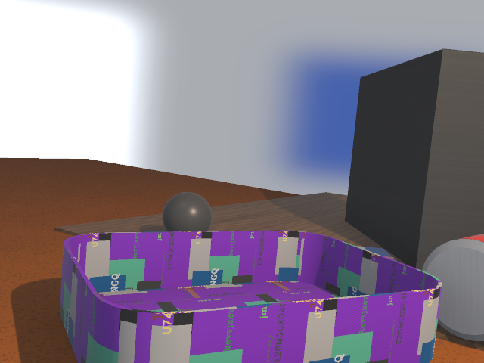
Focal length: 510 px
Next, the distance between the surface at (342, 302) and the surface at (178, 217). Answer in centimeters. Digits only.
23.1
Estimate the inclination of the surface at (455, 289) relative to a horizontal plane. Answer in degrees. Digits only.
90
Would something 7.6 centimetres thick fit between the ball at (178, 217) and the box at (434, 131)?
yes
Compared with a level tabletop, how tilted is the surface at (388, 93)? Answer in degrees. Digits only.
90
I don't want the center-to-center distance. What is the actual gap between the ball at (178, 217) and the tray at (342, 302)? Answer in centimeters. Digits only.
9.8
